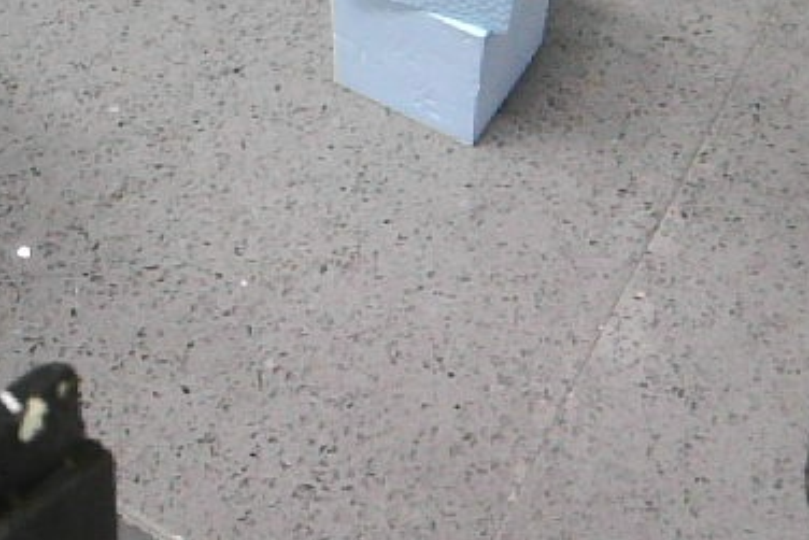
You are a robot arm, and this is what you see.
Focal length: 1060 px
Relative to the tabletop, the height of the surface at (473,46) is 2.1in.
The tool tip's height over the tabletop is 7.7in.
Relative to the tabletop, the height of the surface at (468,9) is 2.6in.
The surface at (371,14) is 1.8in above the tabletop.
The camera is 12.1in above the tabletop.
